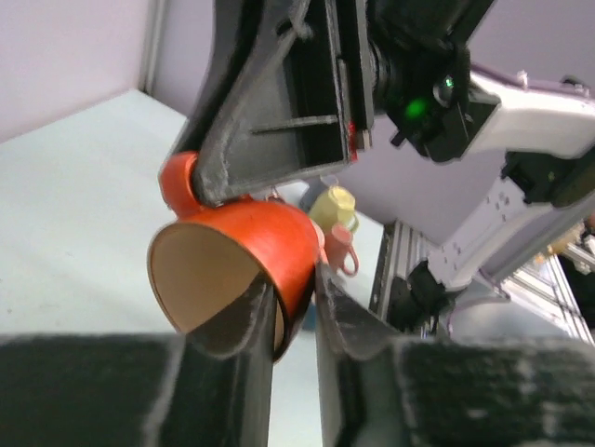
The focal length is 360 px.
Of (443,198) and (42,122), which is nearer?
(42,122)

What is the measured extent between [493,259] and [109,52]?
3.265ft

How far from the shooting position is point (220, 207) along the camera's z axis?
0.435 feet

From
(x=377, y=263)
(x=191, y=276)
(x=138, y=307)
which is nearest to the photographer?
(x=191, y=276)

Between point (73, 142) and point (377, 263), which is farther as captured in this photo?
point (377, 263)

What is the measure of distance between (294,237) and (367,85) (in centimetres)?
9.6

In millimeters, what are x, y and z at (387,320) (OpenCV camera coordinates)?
(164, 178, 686)

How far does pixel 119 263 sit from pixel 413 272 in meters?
0.48

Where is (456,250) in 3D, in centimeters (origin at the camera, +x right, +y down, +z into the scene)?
(24.1, 3.6, 56.1)

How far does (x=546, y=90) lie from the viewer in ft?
1.11

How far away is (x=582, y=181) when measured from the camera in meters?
0.41

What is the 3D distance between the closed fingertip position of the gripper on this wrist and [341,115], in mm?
77

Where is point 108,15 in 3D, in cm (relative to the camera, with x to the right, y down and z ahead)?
(-37.8, -41.3, 70.6)

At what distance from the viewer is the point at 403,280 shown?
0.76 m

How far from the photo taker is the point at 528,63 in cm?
66.8

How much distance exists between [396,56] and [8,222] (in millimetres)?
567

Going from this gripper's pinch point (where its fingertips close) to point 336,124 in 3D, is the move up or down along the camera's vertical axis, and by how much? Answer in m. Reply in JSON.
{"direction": "up", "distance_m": 0.066}

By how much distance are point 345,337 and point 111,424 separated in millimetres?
52

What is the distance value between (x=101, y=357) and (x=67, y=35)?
0.81 meters

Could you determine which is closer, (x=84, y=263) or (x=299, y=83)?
(x=299, y=83)

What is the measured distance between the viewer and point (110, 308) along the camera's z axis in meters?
0.49

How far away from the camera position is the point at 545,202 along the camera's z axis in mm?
436

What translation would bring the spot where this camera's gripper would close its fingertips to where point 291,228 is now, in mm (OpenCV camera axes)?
(-2, -17, -10)

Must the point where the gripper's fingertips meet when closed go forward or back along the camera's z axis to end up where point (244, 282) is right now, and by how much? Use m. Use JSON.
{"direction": "back", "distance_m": 0.019}

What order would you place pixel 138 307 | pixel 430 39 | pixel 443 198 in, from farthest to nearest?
pixel 443 198, pixel 138 307, pixel 430 39

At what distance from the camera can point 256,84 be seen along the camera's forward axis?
0.481 feet

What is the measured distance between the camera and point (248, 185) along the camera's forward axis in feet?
0.47
